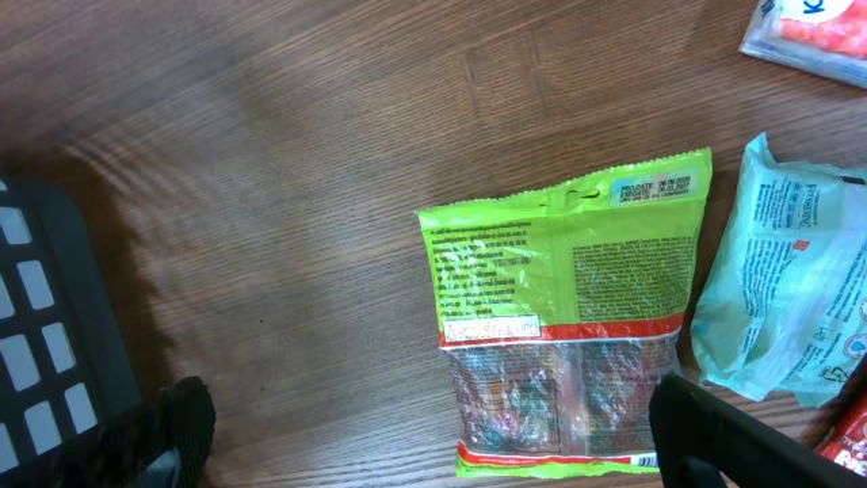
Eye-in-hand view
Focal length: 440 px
Q: How far ahead along the tool axis is the green packet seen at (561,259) from the TCP? In mm, please. Just the number.
A: 123
Q: The gripper needs to line up with the green packet; what side-to-side move does that take? In mm, please.
A: right 64
